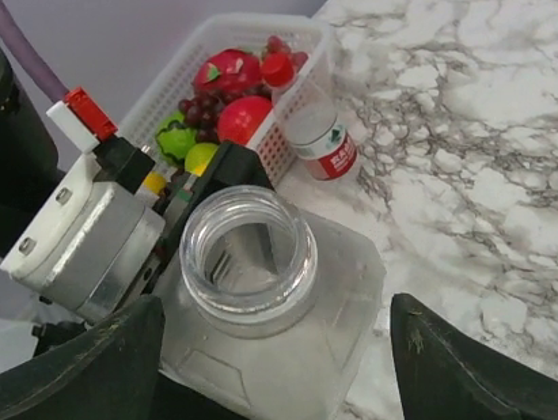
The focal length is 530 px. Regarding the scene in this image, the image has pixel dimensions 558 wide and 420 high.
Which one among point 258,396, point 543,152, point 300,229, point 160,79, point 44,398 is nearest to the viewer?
point 44,398

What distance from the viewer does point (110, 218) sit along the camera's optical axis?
170 millimetres

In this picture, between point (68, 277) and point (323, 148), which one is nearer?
point (68, 277)

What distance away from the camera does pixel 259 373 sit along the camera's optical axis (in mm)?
171

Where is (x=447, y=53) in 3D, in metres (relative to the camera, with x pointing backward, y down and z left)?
(-0.671, -0.196, -0.212)

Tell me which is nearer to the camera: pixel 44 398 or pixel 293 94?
pixel 44 398

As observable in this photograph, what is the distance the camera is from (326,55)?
25.21 inches

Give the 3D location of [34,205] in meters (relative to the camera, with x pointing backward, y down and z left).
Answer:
(-0.244, -0.002, 0.110)

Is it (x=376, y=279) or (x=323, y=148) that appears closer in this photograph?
(x=376, y=279)

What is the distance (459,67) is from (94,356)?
2.091 feet

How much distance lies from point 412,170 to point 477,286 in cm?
16.3

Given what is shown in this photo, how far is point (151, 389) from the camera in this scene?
133 mm

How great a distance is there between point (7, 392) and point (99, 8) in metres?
0.726

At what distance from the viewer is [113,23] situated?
73.5cm

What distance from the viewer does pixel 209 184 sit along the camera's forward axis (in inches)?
9.36

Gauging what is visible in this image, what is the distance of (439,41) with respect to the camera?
2.264 ft

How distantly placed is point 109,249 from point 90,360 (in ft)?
0.257

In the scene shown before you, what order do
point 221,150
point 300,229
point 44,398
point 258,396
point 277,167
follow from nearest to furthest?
point 44,398, point 300,229, point 258,396, point 221,150, point 277,167

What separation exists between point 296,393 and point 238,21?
67.3cm

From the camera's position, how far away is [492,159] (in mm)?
555

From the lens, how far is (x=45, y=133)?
246mm

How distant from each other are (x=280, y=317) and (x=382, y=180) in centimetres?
48.8

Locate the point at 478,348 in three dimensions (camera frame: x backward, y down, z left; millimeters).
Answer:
(-98, 26, -38)
